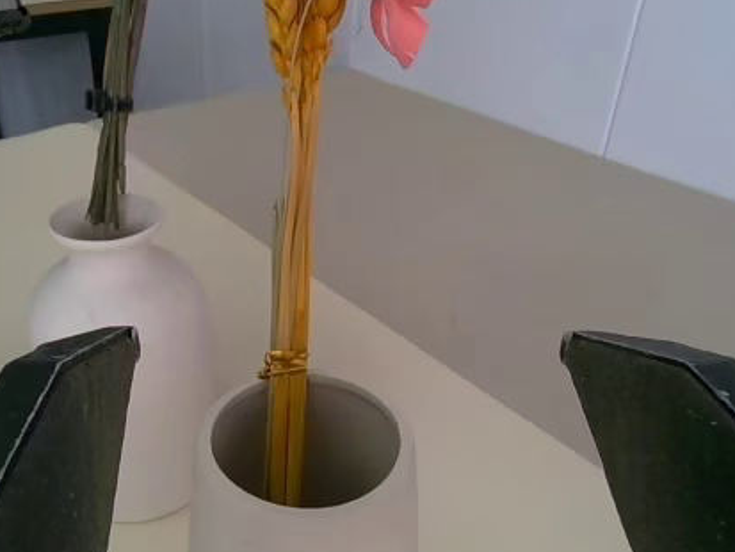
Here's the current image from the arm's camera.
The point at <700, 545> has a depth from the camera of 77 millimeters.
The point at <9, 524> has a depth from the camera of 59 millimeters.
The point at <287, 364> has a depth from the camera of 196 millimeters.
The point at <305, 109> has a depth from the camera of 168 millimeters.
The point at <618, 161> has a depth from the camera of 708 millimeters.
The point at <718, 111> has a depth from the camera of 629 millimeters.
